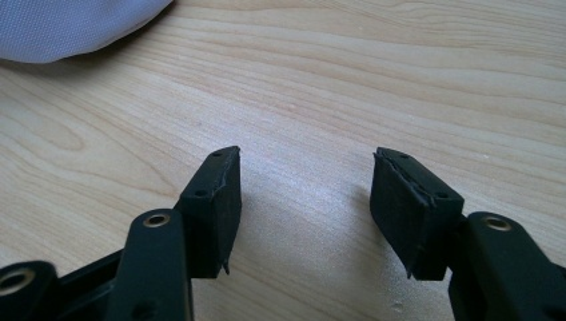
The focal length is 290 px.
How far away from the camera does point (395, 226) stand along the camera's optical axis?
79 mm

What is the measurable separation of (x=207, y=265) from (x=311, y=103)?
87mm

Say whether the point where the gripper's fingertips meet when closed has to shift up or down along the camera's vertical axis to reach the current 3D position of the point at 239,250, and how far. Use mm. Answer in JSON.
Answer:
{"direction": "down", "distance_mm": 25}

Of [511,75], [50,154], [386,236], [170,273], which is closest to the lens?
[170,273]

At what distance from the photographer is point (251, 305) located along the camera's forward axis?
92mm

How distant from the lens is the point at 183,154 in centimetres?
12.0

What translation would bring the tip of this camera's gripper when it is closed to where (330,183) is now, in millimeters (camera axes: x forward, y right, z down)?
(0, 10, 3)

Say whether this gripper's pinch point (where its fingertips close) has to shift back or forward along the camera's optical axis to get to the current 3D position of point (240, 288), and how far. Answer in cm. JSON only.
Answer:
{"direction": "back", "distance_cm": 1.8}

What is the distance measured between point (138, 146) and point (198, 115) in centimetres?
2.8

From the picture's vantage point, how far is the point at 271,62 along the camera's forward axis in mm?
146

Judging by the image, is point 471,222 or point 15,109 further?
point 15,109

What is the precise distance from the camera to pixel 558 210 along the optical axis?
10.7cm

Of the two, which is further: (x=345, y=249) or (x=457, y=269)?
(x=345, y=249)

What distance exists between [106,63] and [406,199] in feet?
0.50

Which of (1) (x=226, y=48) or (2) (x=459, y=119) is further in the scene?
(1) (x=226, y=48)

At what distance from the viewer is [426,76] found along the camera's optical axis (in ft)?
0.46

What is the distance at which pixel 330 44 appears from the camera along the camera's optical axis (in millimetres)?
152

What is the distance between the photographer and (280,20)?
0.533 feet

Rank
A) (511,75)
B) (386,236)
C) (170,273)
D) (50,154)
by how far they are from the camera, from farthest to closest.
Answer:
(511,75), (50,154), (386,236), (170,273)

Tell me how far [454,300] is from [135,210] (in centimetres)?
10.4

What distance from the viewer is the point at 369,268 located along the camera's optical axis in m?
0.10

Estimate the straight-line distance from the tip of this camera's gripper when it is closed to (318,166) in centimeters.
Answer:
0.8

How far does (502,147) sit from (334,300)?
9.5 cm

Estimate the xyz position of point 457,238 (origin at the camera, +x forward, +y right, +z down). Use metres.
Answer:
(0.067, 0.041, 0.018)

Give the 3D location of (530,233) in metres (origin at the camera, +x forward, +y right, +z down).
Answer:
(0.103, 0.088, 0.026)

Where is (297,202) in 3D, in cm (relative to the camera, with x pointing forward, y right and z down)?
(10.9, 0.5, 1.6)

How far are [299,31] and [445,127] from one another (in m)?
0.09
